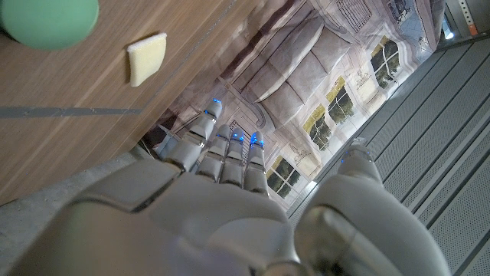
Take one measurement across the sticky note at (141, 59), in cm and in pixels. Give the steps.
Actual span ~ 6.8 cm
Edges: (129, 61), (163, 58)
Span in pixels = sqrt((163 - 129)**2 + (61 - 58)**2) = 34 px
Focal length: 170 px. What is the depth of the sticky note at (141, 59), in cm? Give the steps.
Depth = focal length * actual span / span in pixels = 170 * 6.8 / 34 = 34.0 cm
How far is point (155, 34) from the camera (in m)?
0.325
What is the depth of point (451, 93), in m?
1.552
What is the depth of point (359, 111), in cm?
99.7
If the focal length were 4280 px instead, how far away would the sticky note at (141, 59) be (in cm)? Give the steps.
Depth = focal length * actual span / span in pixels = 4280 * 6.8 / 34 = 856.0 cm
